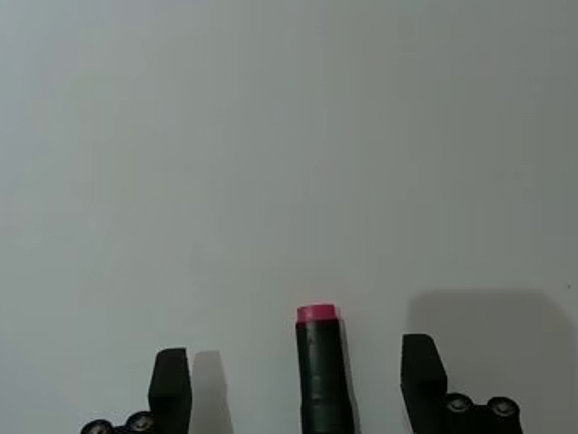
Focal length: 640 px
Operator: Work out whether the pen at column 320, row 394 or point column 170, row 4 is the more distant one.
Robot: Point column 170, row 4.
Operator: Please report the distance between the lens and point column 373, row 342. Round it.
Robot: 23 centimetres.
Operator: Please report the distance between the lens and point column 110, row 223. Round it.
Robot: 24 centimetres.
